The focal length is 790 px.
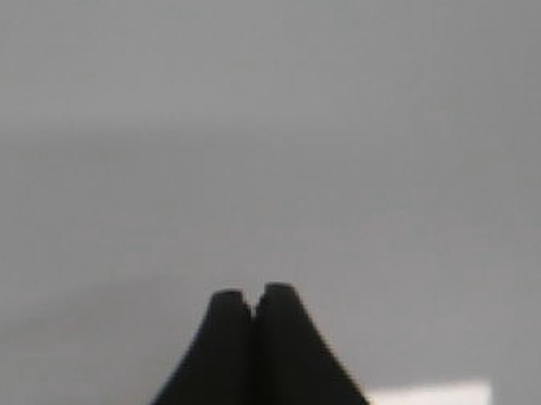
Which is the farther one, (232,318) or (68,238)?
(68,238)

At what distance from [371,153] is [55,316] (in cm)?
8.1

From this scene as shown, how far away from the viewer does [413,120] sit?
180 mm

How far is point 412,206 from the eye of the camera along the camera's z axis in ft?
0.594

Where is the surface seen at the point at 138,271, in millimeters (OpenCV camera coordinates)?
(-30, 16, 182)

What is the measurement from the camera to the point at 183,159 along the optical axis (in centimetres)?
17.6

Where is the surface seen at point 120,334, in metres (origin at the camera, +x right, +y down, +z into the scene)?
(-0.034, 0.030, 0.185)

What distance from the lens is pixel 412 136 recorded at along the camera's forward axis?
7.08 inches

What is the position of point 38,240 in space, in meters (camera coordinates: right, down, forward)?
(-0.053, 0.008, 0.181)

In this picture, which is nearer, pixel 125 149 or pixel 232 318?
pixel 232 318

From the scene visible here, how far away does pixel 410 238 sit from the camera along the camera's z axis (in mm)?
181

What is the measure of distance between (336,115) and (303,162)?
0.013 m

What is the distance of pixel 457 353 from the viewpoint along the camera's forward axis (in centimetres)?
18.2

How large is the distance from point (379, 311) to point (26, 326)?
0.080 m

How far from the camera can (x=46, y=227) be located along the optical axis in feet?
0.590

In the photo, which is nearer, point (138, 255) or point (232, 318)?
point (232, 318)

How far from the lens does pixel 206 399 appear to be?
85mm

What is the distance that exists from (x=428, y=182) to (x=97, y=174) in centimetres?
7.5

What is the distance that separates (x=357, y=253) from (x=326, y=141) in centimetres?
2.6

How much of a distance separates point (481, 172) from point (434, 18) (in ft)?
0.120

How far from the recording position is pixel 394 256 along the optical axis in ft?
0.593
